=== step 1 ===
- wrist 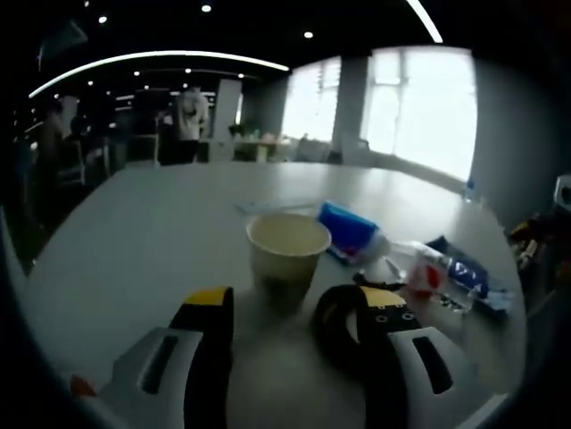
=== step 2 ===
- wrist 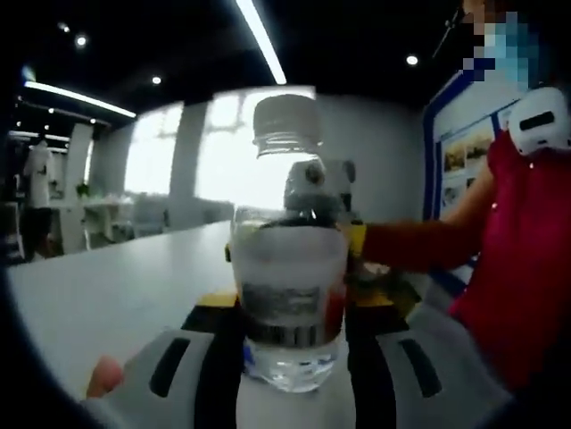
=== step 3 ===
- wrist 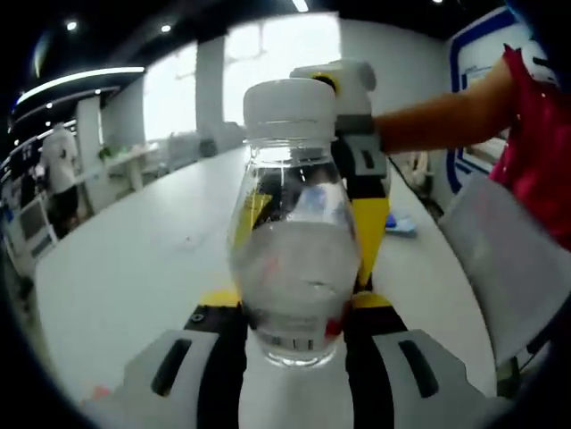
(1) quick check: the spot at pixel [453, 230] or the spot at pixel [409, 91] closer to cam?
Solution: the spot at pixel [453, 230]
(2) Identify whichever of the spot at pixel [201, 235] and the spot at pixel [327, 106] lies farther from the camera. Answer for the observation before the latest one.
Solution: the spot at pixel [327, 106]
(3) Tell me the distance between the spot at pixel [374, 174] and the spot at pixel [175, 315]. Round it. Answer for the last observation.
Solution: 30cm
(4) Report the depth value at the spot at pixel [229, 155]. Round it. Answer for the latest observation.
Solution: 121cm
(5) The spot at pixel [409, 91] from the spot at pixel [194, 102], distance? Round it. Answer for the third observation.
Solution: 333cm
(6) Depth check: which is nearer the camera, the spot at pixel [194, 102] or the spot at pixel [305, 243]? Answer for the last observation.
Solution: the spot at pixel [305, 243]
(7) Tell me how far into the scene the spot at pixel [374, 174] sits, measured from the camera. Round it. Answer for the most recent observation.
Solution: 12cm
